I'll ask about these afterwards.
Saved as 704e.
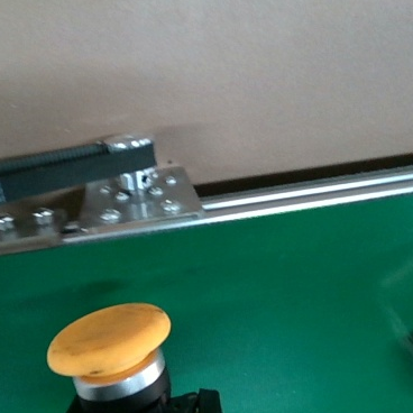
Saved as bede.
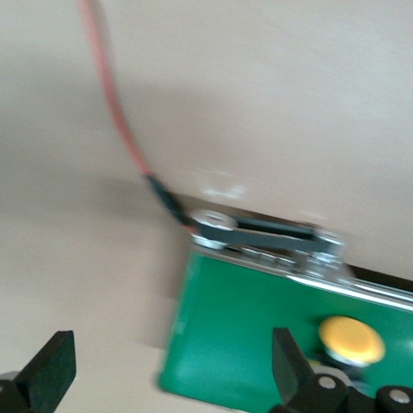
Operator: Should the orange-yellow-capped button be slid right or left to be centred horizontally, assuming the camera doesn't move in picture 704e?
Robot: Right.
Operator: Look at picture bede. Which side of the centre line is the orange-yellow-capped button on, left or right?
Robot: Right.
